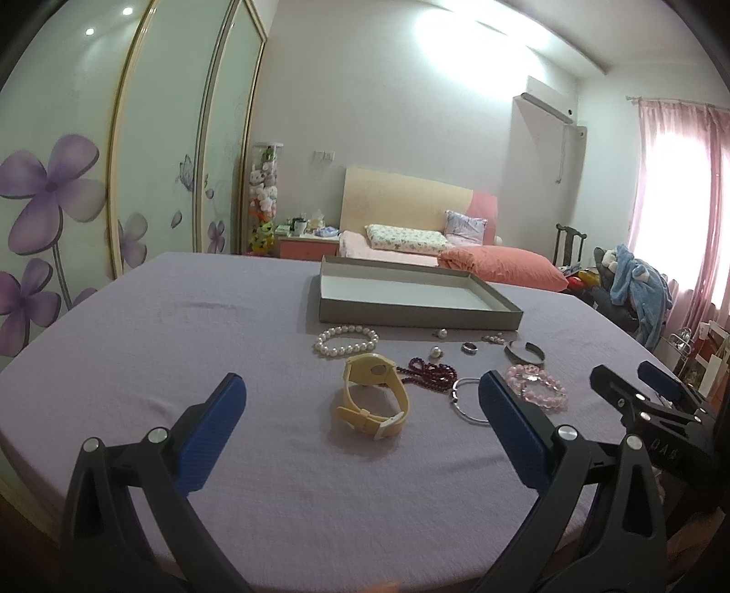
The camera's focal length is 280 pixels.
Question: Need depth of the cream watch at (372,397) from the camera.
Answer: 0.256 m

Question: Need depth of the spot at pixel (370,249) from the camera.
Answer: 2.003 m

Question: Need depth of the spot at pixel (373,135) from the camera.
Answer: 2.143 m

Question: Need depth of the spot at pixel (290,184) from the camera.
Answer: 2.226 m

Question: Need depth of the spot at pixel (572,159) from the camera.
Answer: 2.364 m

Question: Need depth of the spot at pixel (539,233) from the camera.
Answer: 2.676 m

